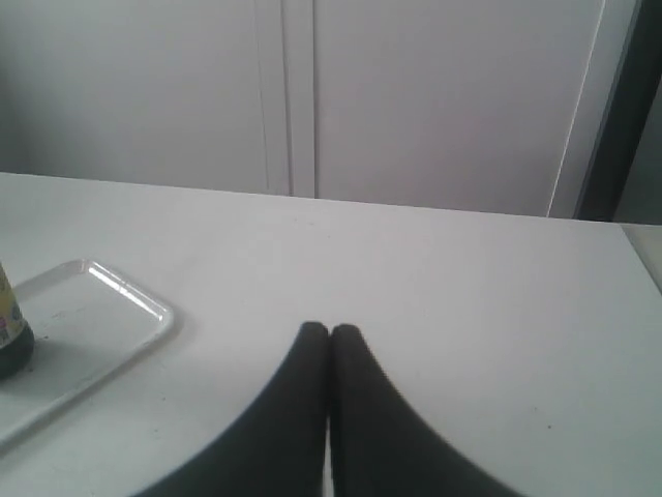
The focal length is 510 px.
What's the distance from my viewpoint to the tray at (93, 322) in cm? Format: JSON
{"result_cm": 53.3}
